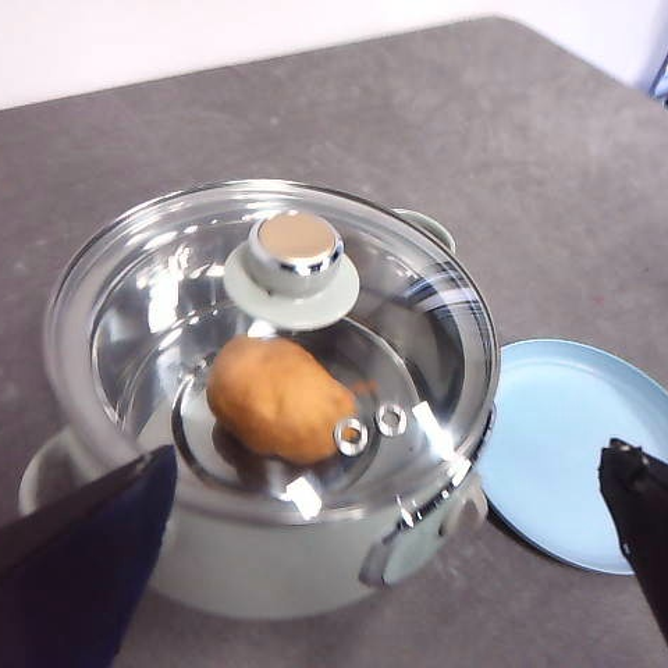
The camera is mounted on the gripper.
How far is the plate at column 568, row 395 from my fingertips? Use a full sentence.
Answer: The distance from the fingertips to the plate at column 568, row 395 is 43 cm.
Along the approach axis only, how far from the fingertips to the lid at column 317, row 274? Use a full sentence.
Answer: The approach depth from the fingertips to the lid at column 317, row 274 is about 19 cm.
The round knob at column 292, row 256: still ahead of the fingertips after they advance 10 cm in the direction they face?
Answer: Yes
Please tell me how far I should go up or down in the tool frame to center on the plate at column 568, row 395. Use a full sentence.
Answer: For the arm to point straight at the plate at column 568, row 395, its up/down shift in the gripper's own frame is 16 cm down.
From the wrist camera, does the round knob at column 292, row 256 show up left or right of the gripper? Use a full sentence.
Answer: The round knob at column 292, row 256 lies to the gripper's left.
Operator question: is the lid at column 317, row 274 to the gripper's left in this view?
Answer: Yes
